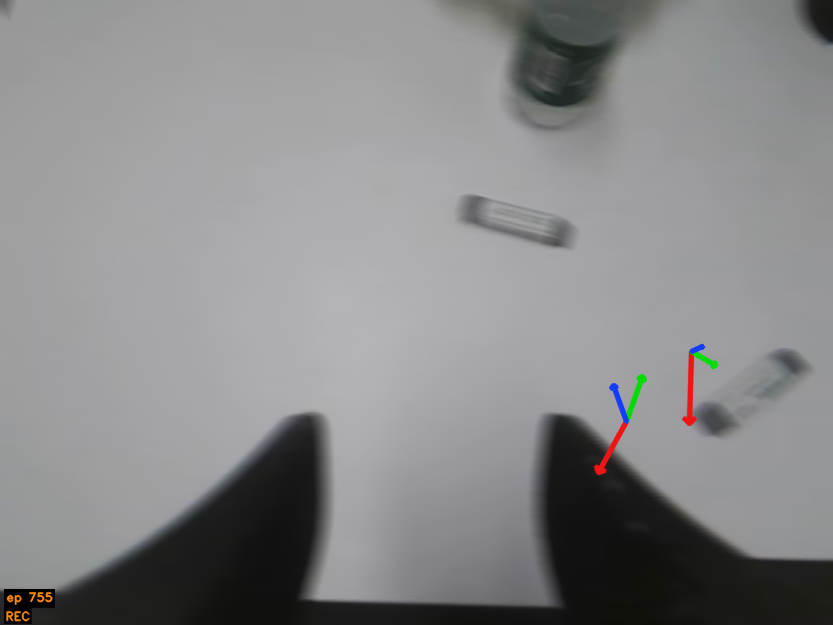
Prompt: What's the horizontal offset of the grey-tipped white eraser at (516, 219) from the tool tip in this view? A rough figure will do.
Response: 6 cm to the right

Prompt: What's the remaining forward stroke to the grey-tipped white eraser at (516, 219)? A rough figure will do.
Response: Roughly 28 cm

